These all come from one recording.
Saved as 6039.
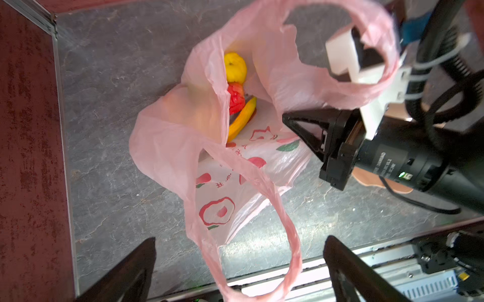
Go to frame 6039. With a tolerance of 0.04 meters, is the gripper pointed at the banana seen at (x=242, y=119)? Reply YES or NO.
YES.
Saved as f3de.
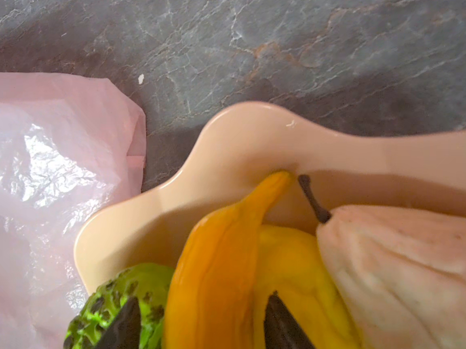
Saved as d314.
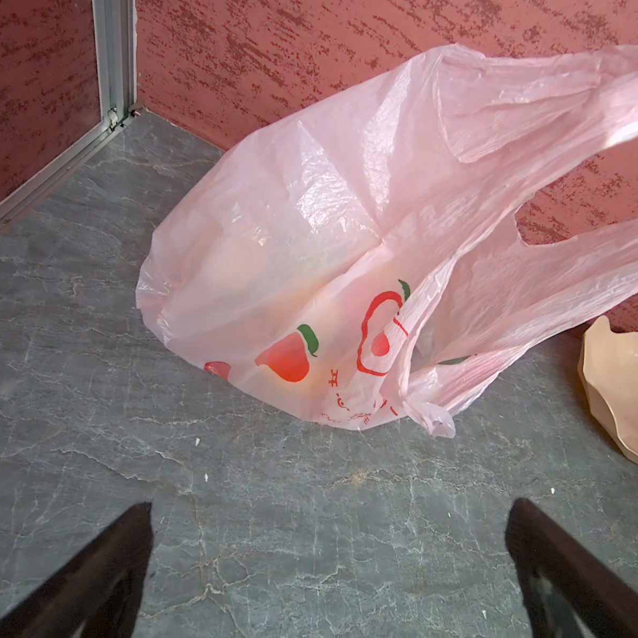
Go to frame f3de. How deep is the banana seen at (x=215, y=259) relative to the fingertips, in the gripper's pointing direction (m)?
0.006 meters.
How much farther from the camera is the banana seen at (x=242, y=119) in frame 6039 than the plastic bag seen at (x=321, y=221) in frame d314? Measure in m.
0.148 meters.
